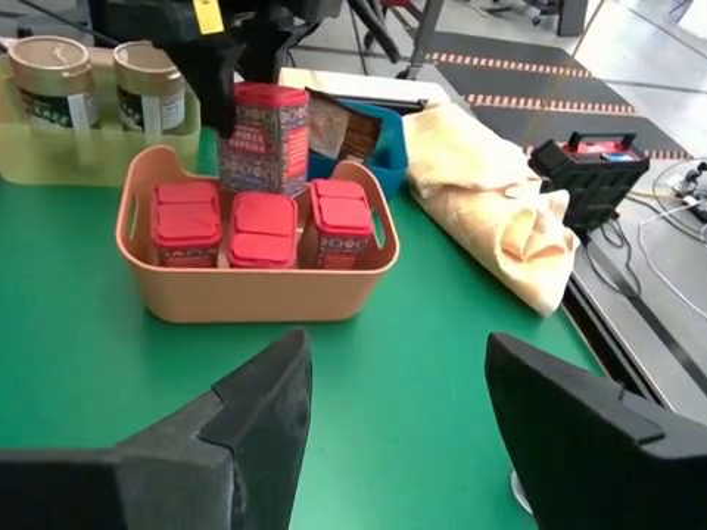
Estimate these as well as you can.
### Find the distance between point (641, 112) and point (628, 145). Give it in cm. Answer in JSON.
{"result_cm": 183.6}

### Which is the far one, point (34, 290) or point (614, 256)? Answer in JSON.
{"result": "point (614, 256)"}

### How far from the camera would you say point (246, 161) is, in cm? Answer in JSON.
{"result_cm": 36.3}

